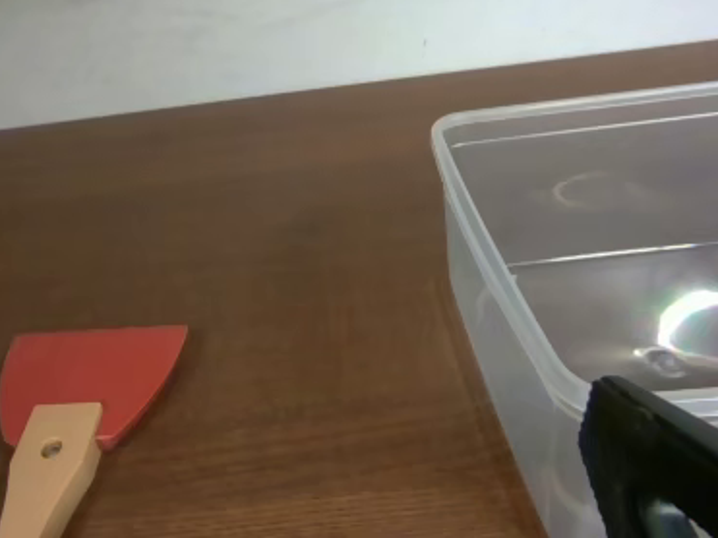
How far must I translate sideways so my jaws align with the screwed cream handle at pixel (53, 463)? Left: 10.2 cm
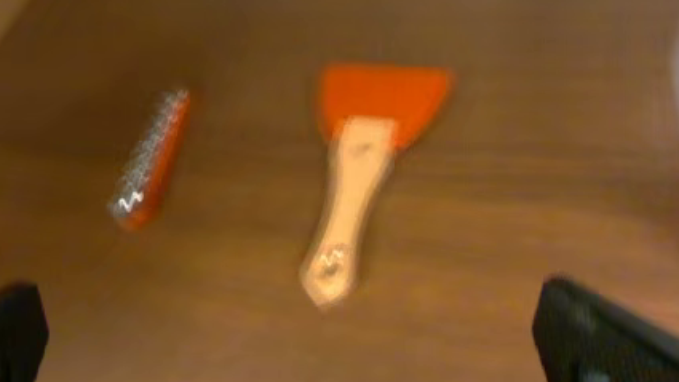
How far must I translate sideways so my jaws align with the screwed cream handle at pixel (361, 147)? Right: 4.7 cm
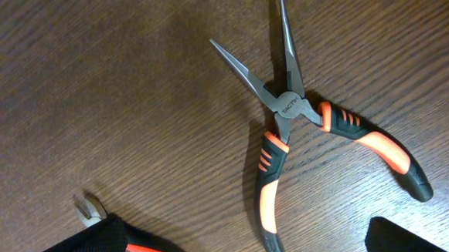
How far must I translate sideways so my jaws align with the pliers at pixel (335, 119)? Right: 5.3 cm
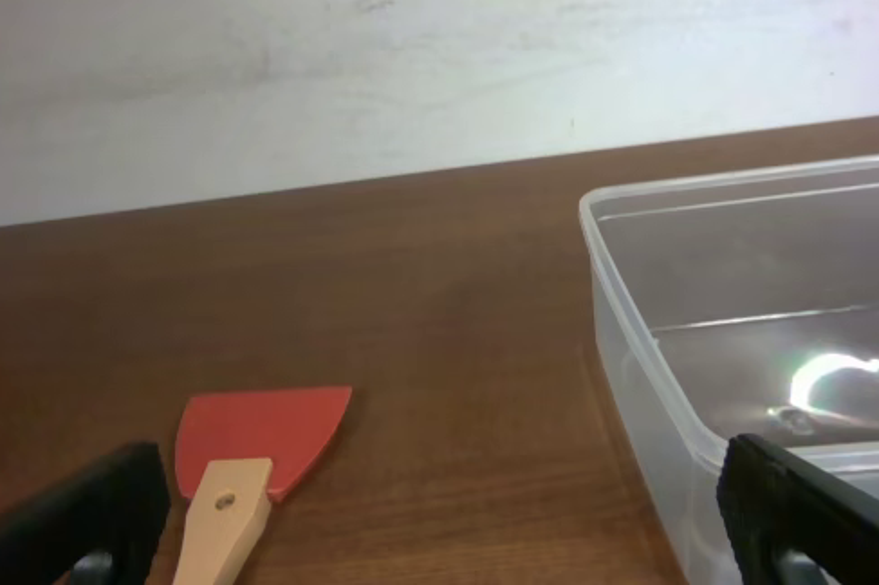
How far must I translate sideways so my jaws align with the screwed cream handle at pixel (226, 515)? Left: 10.2 cm
